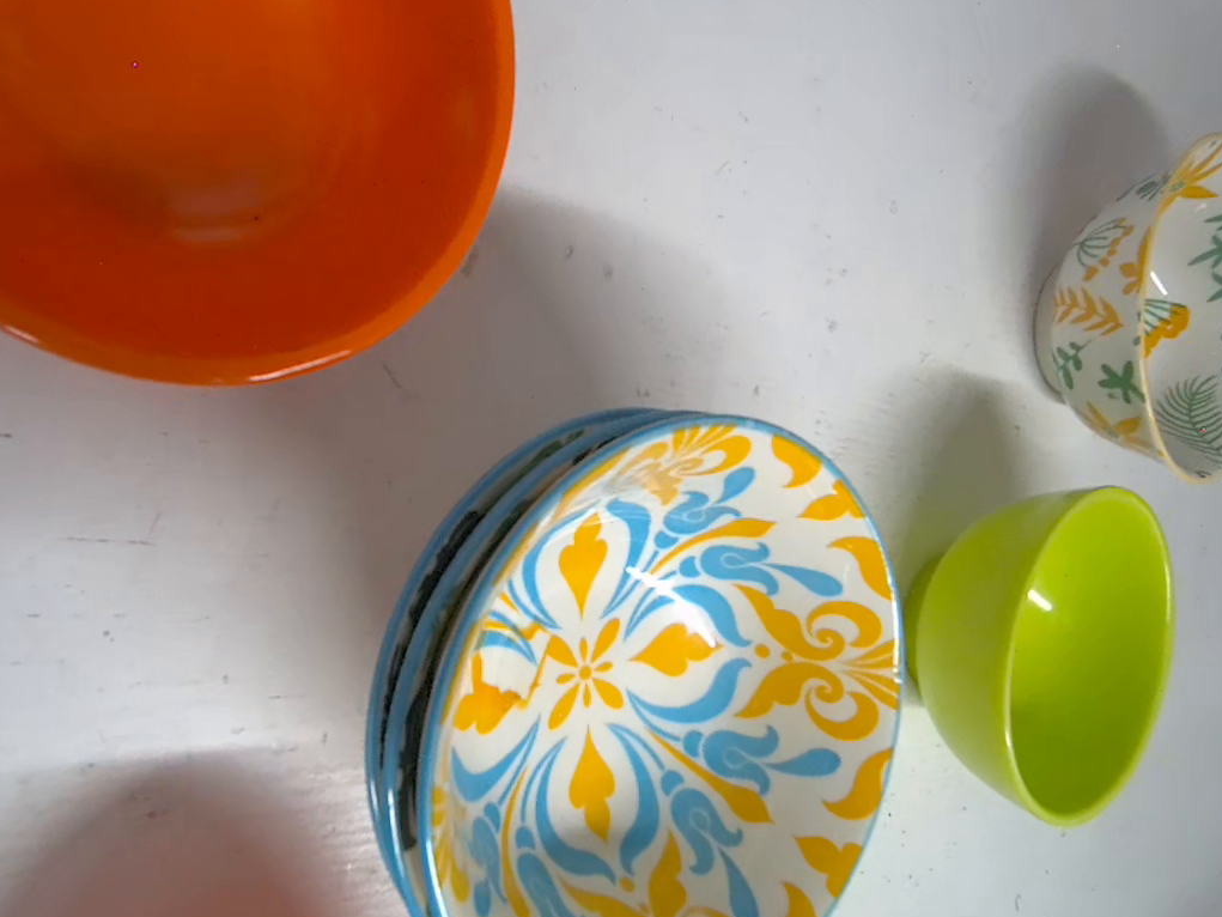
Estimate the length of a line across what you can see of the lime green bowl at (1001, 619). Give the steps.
Actual span ≈ 11.2 cm
Edge pixels: (1032, 499), (1056, 823)
Apparent span = √((1056 − 1032)² + (823 − 499)²) = 325 px
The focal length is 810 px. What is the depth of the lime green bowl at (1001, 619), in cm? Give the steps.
Depth = focal length × actual span / apparent span = 810 × 11.2 / 325 = 27.9 cm
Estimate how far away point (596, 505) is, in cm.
18.2
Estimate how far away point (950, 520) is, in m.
0.324
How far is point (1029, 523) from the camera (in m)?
0.269
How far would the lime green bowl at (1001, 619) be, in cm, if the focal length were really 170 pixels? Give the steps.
Depth = focal length × actual span / apparent span = 170 × 11.2 / 325 = 5.9 cm
